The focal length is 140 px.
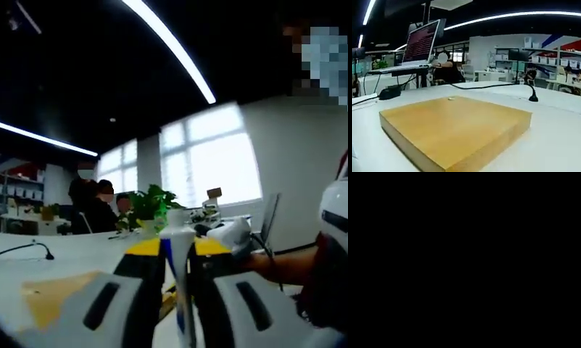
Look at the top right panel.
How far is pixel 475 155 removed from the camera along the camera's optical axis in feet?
0.409

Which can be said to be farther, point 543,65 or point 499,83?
point 543,65

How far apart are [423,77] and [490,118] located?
0.700m

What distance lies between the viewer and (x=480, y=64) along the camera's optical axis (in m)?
5.827

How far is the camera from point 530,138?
203 millimetres

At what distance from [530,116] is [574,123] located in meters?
0.149

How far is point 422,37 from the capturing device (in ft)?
2.488

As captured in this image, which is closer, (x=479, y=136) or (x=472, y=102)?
(x=479, y=136)

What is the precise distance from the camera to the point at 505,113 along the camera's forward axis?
24.1 centimetres

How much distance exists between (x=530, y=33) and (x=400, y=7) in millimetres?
5131

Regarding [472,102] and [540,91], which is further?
[540,91]

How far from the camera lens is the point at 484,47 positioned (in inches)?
226.44

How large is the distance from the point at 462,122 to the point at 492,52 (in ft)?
18.664

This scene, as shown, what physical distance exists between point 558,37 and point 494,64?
8.942 feet

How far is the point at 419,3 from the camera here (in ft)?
2.296

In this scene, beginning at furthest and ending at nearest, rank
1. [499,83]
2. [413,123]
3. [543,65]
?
[543,65] > [499,83] > [413,123]

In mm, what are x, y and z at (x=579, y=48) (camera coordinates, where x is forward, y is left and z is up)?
(3671, -3764, 1534)

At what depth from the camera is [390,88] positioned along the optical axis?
1.702 feet

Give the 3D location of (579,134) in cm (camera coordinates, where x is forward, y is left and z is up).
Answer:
(21.0, -22.9, -8.7)

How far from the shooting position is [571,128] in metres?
0.241

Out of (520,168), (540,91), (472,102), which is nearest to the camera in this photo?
(520,168)

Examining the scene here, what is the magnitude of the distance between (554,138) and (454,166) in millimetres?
191

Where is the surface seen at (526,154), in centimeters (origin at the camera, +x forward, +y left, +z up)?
(16.0, -7.8, -8.8)
